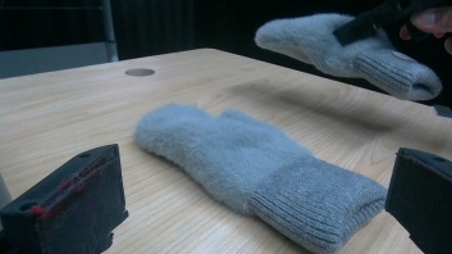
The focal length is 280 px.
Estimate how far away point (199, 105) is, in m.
0.365
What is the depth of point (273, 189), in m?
0.185
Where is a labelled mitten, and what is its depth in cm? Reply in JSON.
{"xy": [258, 172], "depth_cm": 20.3}
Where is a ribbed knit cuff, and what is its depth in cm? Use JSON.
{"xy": [316, 202], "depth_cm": 16.6}
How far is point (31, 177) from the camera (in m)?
0.218
